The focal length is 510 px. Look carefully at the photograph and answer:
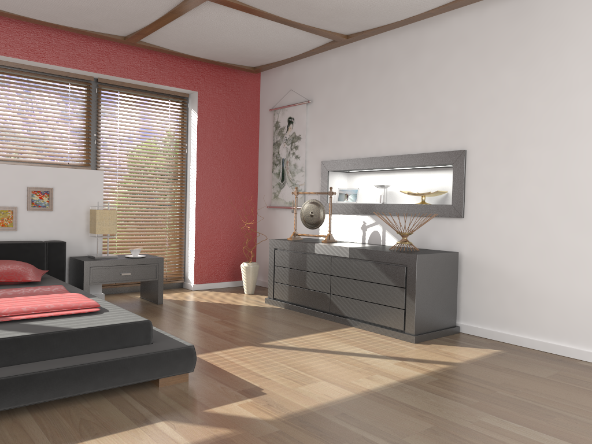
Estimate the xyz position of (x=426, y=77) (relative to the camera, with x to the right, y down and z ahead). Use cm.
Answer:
(105, -116, 412)

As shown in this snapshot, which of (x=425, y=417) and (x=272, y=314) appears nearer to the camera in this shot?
(x=425, y=417)

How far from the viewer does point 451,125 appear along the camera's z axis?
3944mm

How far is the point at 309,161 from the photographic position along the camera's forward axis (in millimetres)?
5227

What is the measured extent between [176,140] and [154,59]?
0.85m

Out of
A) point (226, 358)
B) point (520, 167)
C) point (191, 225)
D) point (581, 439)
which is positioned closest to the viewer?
point (581, 439)

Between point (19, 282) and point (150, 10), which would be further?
point (150, 10)

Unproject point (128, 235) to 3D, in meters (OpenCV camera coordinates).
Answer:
(-1.69, 0.14, 5.15)

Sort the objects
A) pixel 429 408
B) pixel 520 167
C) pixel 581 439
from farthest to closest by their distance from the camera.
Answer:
pixel 520 167 → pixel 429 408 → pixel 581 439

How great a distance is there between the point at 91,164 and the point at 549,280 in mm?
4071

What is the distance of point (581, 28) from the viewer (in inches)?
127

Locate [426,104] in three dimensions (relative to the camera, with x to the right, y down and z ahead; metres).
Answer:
(1.05, -0.94, 4.12)

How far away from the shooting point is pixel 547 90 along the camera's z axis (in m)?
3.38

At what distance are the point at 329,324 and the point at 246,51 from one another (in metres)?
2.55

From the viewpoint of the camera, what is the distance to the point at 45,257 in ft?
14.0

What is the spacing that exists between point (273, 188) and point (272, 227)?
44 centimetres

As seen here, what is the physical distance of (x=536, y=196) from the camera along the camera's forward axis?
11.3 feet

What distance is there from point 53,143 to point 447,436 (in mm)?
4179

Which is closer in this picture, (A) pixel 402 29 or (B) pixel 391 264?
(B) pixel 391 264

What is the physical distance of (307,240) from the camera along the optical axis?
15.7 ft

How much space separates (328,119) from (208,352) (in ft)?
8.95

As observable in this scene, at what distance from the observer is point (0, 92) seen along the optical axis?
4461 millimetres

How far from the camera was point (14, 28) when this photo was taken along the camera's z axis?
4297 mm
